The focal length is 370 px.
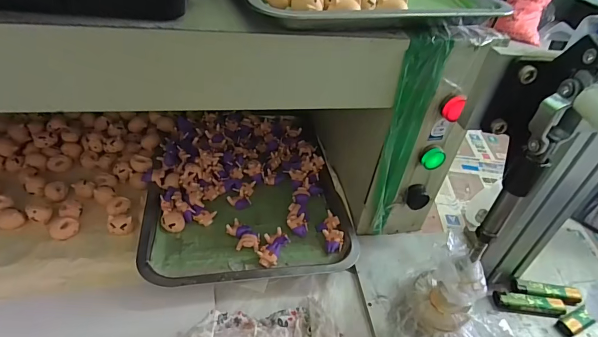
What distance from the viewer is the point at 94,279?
413mm

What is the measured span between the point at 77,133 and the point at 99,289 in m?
0.253

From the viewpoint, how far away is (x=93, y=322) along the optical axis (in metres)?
0.383

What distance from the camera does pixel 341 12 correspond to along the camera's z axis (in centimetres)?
32.3

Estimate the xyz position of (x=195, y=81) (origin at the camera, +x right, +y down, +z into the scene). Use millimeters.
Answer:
(-171, -143, 605)

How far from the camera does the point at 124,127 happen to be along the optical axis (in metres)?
0.568

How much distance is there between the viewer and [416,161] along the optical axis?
0.434 m

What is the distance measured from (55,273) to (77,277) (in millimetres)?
24

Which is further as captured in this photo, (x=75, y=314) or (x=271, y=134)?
(x=271, y=134)

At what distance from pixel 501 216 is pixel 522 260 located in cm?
19.5

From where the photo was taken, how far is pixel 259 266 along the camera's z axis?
442 millimetres

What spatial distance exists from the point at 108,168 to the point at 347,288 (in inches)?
14.67

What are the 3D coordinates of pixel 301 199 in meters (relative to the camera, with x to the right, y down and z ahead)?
(0.003, 0.045, 0.524)

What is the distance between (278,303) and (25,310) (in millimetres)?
262

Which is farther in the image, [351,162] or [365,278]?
[351,162]

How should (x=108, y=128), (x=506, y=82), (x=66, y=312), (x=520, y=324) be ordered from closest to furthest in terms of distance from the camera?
(x=506, y=82) → (x=66, y=312) → (x=520, y=324) → (x=108, y=128)

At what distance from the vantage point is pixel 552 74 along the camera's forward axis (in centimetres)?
24.4

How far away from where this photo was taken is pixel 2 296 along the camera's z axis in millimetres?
382

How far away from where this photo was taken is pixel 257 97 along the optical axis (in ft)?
2.143

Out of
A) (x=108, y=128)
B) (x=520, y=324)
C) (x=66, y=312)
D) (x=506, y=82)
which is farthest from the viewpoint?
(x=108, y=128)

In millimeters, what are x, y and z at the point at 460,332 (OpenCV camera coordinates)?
(169, 170, 382)

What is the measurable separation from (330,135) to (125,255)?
0.356 meters

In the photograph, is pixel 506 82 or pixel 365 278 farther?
pixel 365 278
